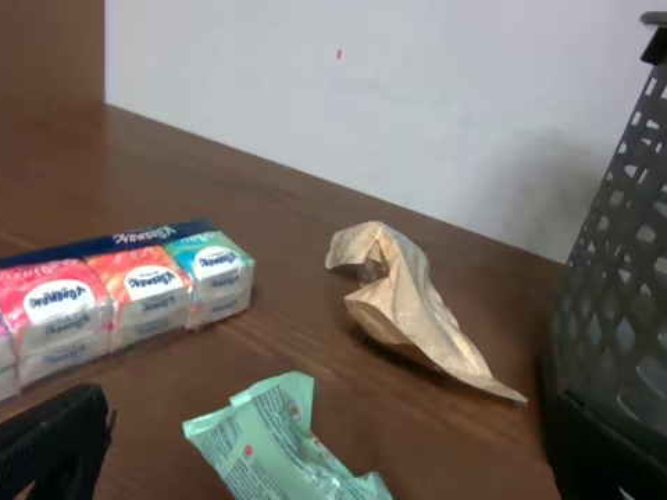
If a cloth is pulled across the picture starting from the left edge, which gets covered first: the beige packet at pixel (399, 310) or the tissue pack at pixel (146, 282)? -> the tissue pack
From the camera's viewpoint, would 'go right of the beige packet at pixel (399, 310)' be a good hint for finding the tissue pack? -> no
